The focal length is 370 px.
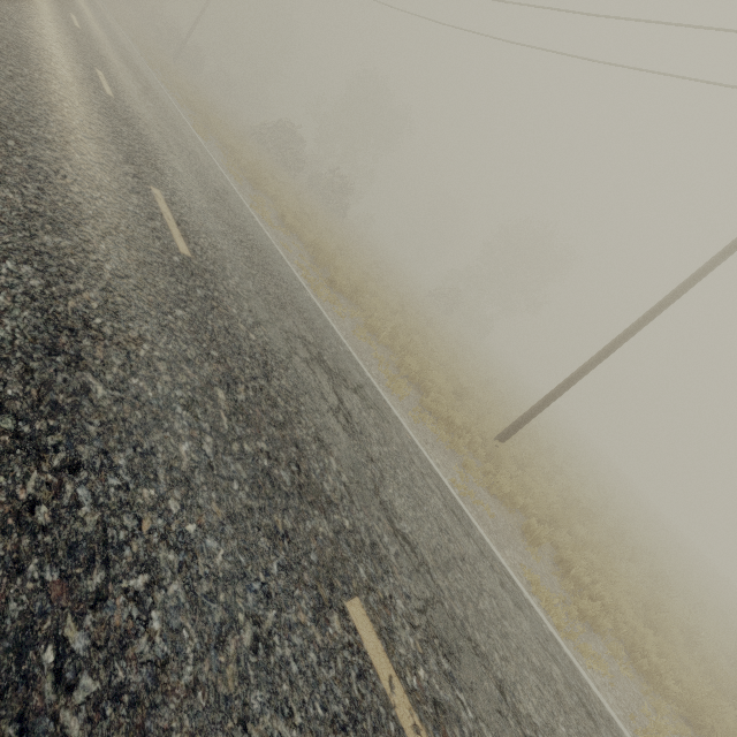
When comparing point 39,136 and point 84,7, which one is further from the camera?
point 84,7

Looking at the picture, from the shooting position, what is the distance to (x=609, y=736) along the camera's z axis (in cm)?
423

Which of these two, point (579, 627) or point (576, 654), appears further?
point (579, 627)

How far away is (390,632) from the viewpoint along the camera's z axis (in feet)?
9.98

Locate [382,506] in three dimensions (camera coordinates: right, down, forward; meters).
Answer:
(0.17, 1.62, 4.33)

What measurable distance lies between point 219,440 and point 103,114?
28.4ft

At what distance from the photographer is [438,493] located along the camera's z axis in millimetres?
5773

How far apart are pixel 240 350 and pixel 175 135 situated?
1055cm

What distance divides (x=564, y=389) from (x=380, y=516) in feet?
25.4

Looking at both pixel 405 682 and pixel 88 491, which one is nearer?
pixel 88 491

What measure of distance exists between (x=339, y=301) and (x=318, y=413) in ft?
22.5

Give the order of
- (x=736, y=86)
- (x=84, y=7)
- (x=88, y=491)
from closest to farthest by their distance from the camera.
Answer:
(x=88, y=491), (x=736, y=86), (x=84, y=7)

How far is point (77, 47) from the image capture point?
10695mm

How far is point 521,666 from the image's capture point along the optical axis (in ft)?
13.0

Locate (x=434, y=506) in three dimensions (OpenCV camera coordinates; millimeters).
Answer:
(959, 1993, 5336)

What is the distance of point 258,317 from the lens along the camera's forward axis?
18.9 feet

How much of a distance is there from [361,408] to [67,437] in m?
4.06

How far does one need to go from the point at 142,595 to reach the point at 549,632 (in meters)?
5.37

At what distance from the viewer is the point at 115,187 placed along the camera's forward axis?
5648mm

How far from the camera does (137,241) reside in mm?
4898

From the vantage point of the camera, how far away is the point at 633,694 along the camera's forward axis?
5820 millimetres

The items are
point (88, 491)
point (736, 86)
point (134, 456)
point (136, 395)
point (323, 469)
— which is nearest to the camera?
point (88, 491)
